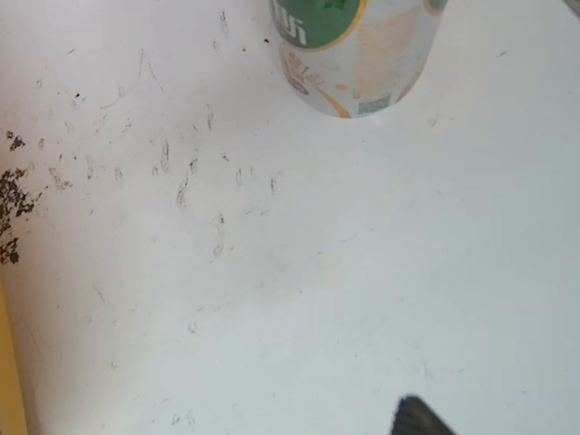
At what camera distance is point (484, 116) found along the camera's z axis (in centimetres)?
24.4

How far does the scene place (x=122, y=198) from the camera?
248 millimetres

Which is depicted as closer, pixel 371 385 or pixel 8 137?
pixel 371 385

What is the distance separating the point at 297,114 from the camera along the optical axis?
24.9 centimetres

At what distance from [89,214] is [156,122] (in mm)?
55

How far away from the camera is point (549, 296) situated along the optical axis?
0.762 feet

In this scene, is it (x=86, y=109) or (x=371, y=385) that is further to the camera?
(x=86, y=109)

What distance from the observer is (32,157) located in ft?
0.836

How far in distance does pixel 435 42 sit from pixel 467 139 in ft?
0.150

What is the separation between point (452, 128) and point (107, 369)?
18.7 cm

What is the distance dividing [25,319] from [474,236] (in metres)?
0.209

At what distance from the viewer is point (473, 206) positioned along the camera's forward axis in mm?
239

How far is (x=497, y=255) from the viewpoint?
236 mm

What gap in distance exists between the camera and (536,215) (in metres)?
0.237

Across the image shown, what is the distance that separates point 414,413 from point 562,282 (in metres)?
0.159

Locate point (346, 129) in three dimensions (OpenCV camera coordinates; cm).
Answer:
(2.5, -4.0, 24.7)

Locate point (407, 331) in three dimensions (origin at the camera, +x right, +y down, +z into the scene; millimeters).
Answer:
(46, 42, 233)

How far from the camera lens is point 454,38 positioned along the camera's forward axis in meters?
0.250

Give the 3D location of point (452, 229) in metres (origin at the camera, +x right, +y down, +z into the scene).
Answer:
(0.067, 0.003, 0.238)

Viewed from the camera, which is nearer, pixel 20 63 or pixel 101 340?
pixel 101 340

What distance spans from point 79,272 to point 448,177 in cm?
17.6
